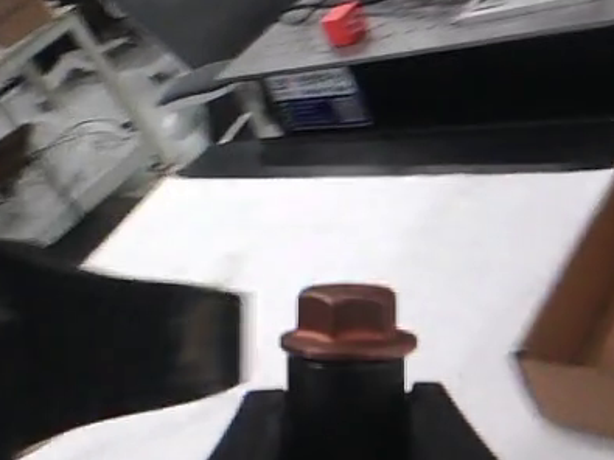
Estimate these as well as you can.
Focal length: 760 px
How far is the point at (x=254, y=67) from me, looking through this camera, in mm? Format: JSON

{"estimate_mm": 900}

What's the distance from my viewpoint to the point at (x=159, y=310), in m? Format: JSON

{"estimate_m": 0.189}

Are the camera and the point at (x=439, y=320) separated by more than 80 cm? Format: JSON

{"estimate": false}

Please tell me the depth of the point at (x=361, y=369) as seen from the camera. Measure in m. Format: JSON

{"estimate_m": 0.103}

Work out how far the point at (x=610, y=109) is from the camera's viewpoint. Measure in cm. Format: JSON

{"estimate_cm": 59.8}

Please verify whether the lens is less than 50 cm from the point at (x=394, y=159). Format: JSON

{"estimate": false}

